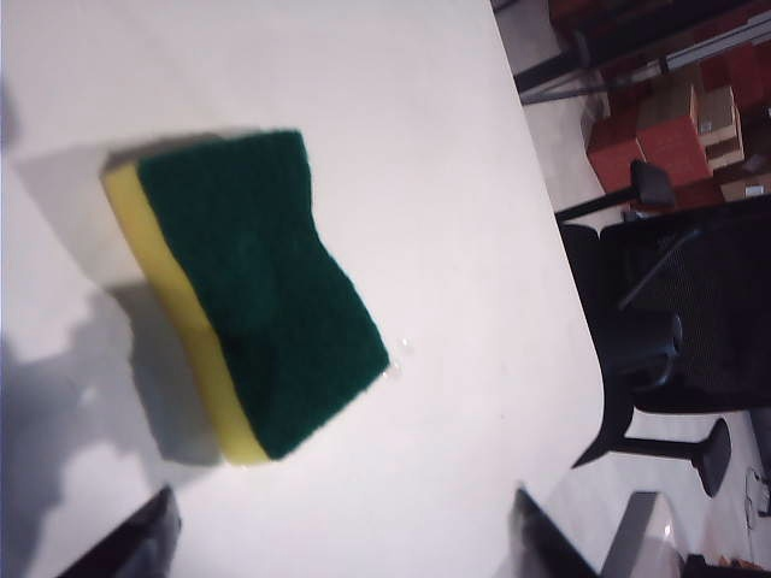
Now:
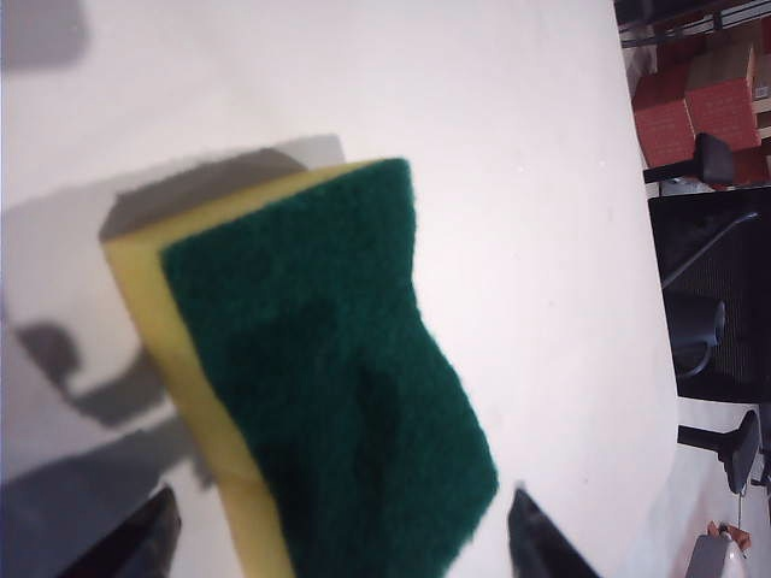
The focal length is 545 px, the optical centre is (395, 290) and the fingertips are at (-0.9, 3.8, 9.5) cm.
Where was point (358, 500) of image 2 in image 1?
[275, 338]
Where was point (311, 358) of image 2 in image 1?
[235, 243]
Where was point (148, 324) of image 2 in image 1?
[130, 222]
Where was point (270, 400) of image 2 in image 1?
[208, 262]
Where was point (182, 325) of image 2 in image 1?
[150, 209]
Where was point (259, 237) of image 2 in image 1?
[196, 165]
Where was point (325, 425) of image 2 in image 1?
[248, 287]
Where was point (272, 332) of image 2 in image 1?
[207, 220]
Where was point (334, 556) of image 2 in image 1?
[259, 368]
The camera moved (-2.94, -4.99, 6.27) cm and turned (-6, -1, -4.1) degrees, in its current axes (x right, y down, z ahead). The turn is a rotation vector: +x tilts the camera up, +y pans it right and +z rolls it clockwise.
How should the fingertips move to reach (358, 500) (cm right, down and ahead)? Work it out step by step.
Match in image 1: (275, 338)
Lens distortion: small
With the camera's turn undone = (275, 338) rotated by (6, 1, 4.1) degrees = (284, 272)
Disparity in y = 272 − 500 = -228 px
Pixels from centre = 272 − 290 = -18 px
Depth = (focal length × move down − pixels from centre × move ahead) ÷ disparity = (545 × (-4.99) − (-18) × 6.27) ÷ (-228) = (-2719.55 − (-112.86)) ÷ (-228) = -2606.69 ÷ (-228) = 11.4 cm
Right of the camera = (x − centre x) × depth ÷ focal length = (358 − 395) × 11.4 ÷ 545 = -0.8 cm
Down from the camera = (y − centre y) × depth ÷ focal length = (500 − 290) × 11.4 ÷ 545 = 4.4 cm
From the fingertips = (right, down, depth) − fingertips = (-0.8, 4.4, 11.4) − (-0.9, 3.8, 9.5) = (0.1, 0.6, 1.9) cm
Would the fingertips close on that exact spot? maybe
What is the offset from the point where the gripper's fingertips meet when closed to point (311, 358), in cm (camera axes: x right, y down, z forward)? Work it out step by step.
Match in image 1: (235, 243)
Lens distortion: small
With the camera's turn undone = (235, 243) rotated by (6, 1, 4.1) degrees = (249, 174)
Disparity in y = 174 − 358 = -184 px
Pixels from centre = 174 − 290 = -116 px
Depth = (focal length × move down − pixels from centre × move ahead) ÷ disparity = (545 × (-4.99) − (-116) × 6.27) ÷ (-184) = (-2719.55 − (-727.32)) ÷ (-184) = -1992.23 ÷ (-184) = 10.8 cm
Right of the camera = (x − centre x) × depth ÷ focal length = (311 − 395) × 10.8 ÷ 545 = -1.7 cm
Down from the camera = (y − centre y) × depth ÷ focal length = (358 − 290) × 10.8 ÷ 545 = 1.3 cm
From the fingertips = (right, down, depth) − fingertips = (-1.7, 1.3, 10.8) − (-0.9, 3.8, 9.5) = (-0.8, -2.5, 1.3) cm
Would the fingertips close on that exact spot? no
